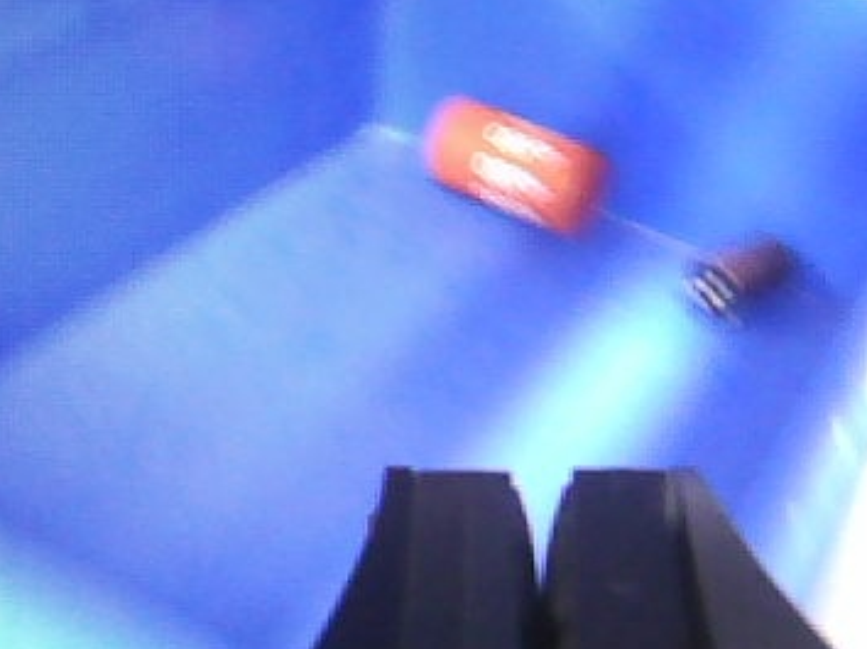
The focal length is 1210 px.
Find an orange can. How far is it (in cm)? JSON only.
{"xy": [488, 153], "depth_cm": 60.0}
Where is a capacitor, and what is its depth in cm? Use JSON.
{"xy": [745, 270], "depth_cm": 56.2}
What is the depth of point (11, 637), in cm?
24.5
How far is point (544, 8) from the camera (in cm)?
58.1
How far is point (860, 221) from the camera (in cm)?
55.5
